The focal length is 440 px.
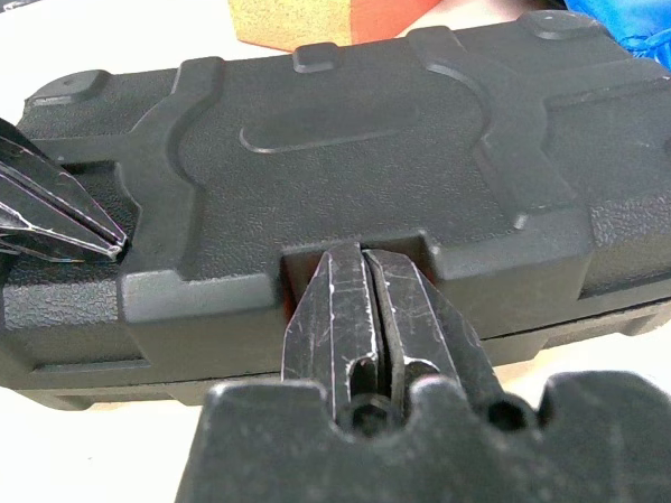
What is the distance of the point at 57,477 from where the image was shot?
0.431 ft

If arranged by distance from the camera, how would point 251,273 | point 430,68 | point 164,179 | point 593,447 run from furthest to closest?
point 430,68, point 164,179, point 251,273, point 593,447

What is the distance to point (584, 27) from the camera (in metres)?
0.170

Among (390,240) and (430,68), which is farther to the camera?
(430,68)

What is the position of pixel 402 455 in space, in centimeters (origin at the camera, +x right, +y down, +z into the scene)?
(0.7, 2.0, 4.3)

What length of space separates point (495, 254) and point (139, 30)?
364 millimetres

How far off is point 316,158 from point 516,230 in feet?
0.199

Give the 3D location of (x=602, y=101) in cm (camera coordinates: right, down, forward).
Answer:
(8.1, -4.6, 13.4)

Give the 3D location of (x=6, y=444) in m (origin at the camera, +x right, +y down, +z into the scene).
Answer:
(-0.105, 0.062, 0.139)

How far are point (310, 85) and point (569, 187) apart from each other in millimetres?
98

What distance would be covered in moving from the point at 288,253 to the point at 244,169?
3.7 cm

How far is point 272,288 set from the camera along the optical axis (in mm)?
107

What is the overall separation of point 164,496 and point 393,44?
0.595 feet

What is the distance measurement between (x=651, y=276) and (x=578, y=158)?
0.038 meters

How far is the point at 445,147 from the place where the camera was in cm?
13.2

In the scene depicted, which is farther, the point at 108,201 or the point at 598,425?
the point at 108,201

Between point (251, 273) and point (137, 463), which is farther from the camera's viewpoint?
point (137, 463)

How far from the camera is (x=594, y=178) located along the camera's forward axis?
0.113 m

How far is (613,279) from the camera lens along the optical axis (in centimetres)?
11.5

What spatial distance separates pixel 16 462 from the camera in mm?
135

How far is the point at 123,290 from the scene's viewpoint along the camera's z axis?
0.107m

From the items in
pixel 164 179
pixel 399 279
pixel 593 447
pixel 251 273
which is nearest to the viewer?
pixel 593 447

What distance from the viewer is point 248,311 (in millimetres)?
107
